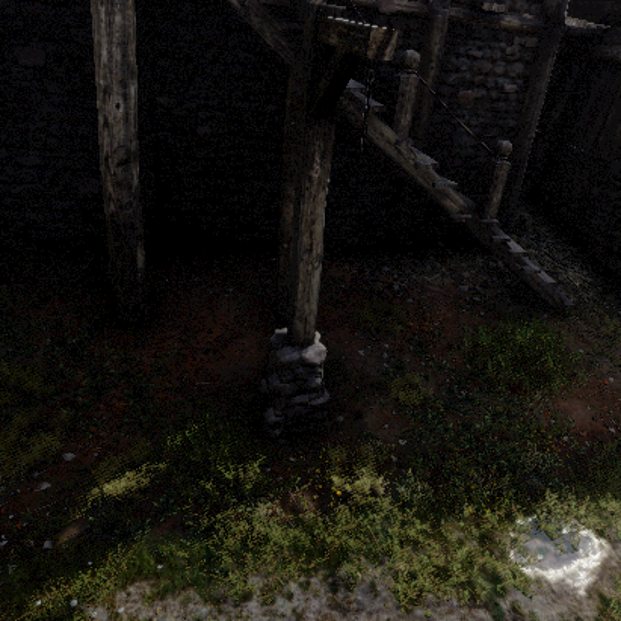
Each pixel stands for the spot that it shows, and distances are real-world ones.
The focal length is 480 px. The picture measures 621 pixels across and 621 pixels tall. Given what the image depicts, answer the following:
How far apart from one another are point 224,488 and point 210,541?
564 millimetres

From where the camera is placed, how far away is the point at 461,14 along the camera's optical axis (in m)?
8.17

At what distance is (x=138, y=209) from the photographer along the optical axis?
7013 mm

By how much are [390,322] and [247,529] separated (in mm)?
4444

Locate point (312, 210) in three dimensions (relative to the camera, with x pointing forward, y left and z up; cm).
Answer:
(495, -4, 104)

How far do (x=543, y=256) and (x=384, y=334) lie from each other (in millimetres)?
5334

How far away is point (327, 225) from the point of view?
9957 millimetres

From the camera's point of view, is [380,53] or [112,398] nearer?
[380,53]

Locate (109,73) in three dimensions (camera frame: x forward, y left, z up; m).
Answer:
(6.00, 2.40, 2.89)

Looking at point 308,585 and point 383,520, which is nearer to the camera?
point 308,585

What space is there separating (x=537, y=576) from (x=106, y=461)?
4.63 metres

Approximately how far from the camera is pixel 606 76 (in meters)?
10.9

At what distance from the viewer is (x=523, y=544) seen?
5.15 meters

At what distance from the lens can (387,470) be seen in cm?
600

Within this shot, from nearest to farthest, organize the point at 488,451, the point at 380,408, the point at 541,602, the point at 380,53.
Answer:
the point at 380,53
the point at 541,602
the point at 488,451
the point at 380,408

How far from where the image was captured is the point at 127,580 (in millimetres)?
4673

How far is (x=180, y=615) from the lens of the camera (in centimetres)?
440

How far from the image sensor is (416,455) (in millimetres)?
6201

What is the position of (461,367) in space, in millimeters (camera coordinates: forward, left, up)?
(7863, -2535, -939)

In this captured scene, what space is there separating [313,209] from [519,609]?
14.2 feet

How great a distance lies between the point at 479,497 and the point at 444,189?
15.2 ft

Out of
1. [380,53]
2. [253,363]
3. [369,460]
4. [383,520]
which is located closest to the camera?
[380,53]

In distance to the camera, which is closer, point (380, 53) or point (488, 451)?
point (380, 53)
